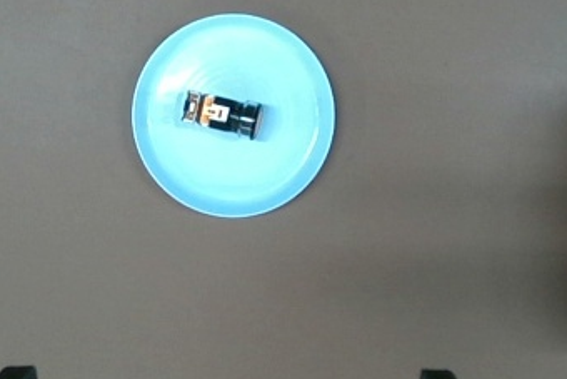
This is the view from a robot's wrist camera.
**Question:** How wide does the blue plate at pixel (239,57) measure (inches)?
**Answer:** 7.3 inches

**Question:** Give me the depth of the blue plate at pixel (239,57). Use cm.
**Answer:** 60.2 centimetres

